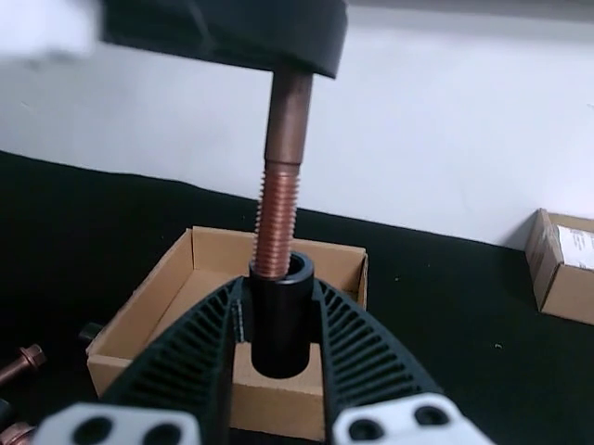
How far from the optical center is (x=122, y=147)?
0.557m

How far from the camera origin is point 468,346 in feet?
1.047

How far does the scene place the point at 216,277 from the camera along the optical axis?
376 millimetres

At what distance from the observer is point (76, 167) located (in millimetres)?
597

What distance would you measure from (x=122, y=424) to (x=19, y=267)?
38.1 cm

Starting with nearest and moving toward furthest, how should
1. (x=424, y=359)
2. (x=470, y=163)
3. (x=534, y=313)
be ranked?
1. (x=424, y=359)
2. (x=534, y=313)
3. (x=470, y=163)

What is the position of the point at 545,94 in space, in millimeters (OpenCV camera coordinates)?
(224, -121, 395)

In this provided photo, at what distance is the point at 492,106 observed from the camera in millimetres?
412

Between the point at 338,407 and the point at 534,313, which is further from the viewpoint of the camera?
the point at 534,313

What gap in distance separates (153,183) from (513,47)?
1.483 ft

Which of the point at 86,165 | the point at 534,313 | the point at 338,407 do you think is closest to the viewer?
the point at 338,407

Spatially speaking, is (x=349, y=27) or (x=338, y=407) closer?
(x=338, y=407)

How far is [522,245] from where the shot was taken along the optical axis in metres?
0.464

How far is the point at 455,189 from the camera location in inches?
18.06

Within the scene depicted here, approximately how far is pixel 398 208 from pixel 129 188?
0.345m

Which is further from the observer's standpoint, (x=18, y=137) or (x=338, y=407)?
(x=18, y=137)

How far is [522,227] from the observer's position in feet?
1.496

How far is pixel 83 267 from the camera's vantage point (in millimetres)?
383

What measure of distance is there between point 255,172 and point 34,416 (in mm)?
340

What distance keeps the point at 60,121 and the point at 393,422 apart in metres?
0.630

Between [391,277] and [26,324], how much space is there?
30.3 cm

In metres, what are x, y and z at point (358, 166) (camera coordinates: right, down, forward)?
(0.059, -0.065, 0.478)

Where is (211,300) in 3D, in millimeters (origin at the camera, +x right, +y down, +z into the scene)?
(-27, 22, 117)
